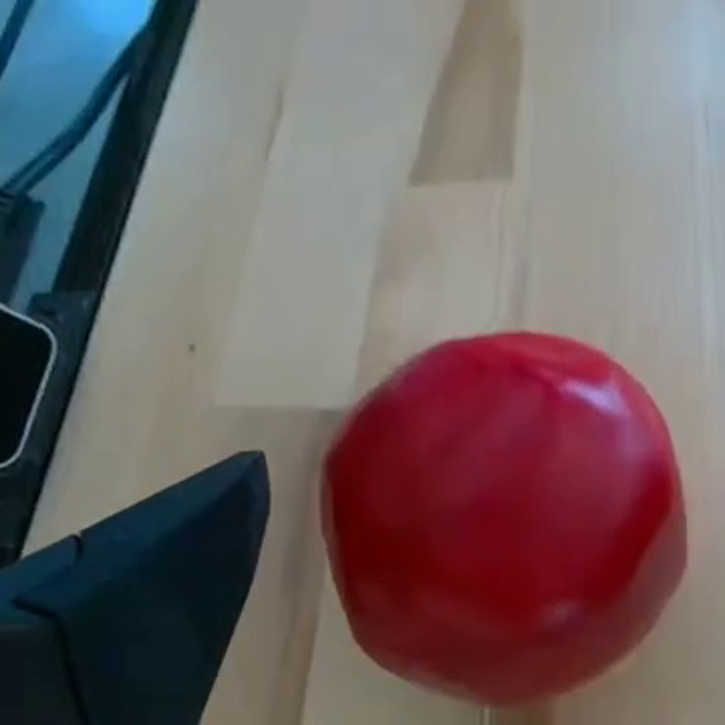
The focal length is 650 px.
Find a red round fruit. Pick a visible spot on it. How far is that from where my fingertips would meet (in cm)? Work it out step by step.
Where the fingertips would meet: at (518, 475), depth ≈ 10.9 cm
Red round fruit: at (504, 512), depth ≈ 10.0 cm
Ahead = object depth - fingertip depth = 10.0 - 10.9 = -0.9 cm
Right of the fingertips ≈ -0.3 cm
Down from the fingertips ≈ 0.4 cm
Straight-line distance = √(ahead² + right² + down²) = √((-0.9)² + (-0.3)² + 0.4²) = 1.0 cm
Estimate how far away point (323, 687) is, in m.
0.14
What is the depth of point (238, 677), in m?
0.15
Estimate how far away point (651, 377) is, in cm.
15.3
